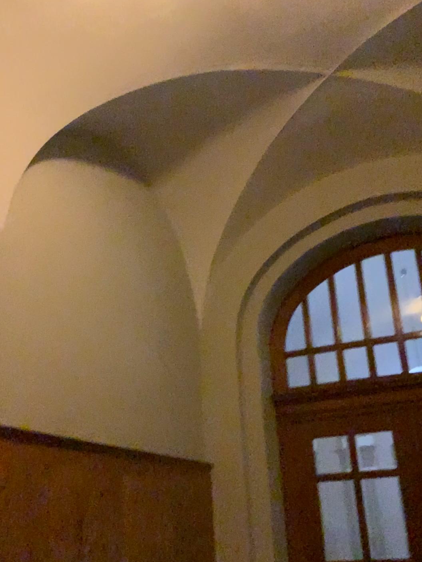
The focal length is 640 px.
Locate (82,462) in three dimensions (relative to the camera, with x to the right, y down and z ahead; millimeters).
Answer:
(-753, 1059, 3713)

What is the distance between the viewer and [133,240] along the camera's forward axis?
196 inches

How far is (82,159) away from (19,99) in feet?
3.16

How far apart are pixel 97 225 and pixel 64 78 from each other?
3.58 ft

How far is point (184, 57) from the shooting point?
163 inches

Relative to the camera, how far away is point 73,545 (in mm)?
3462

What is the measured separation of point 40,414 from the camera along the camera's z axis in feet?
11.5

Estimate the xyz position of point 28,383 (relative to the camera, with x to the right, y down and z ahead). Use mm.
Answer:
(-988, 558, 3449)

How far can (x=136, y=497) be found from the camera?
4.18 metres

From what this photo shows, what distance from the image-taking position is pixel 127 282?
15.5 ft

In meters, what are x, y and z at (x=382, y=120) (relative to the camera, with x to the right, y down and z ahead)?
(1.33, -1.25, 5.05)

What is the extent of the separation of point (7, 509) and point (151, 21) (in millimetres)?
2800

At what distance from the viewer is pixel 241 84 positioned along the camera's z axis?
4.64 meters

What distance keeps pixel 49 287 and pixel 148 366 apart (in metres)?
1.22

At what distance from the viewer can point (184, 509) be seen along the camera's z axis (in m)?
4.80

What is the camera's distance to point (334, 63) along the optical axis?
4.51 meters
